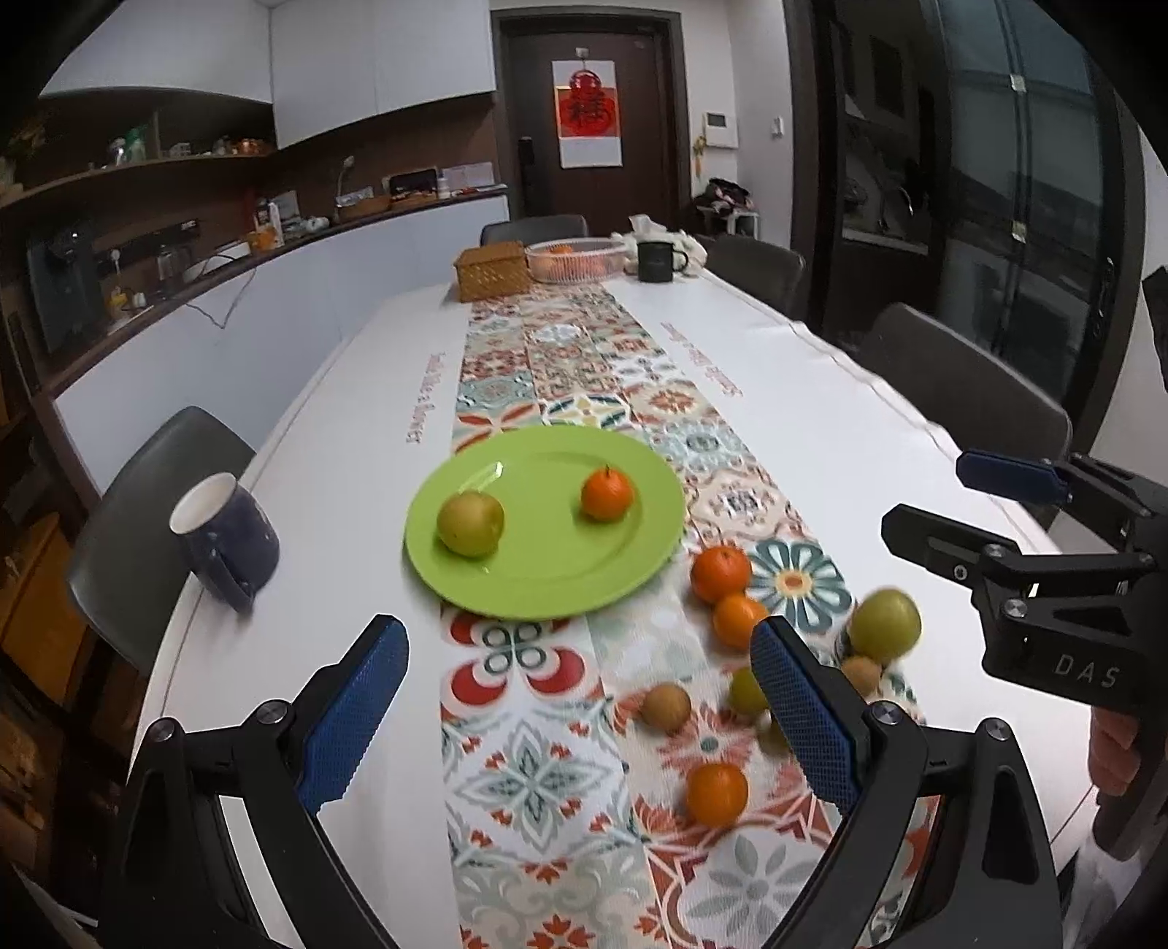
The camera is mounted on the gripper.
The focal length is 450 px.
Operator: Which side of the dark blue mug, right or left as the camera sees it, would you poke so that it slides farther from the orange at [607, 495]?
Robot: right
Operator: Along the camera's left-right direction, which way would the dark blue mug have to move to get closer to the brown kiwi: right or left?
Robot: right
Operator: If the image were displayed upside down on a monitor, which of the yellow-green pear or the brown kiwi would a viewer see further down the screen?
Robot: the yellow-green pear
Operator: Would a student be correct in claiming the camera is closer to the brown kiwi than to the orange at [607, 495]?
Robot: yes
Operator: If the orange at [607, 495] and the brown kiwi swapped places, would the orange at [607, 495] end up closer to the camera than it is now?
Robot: yes
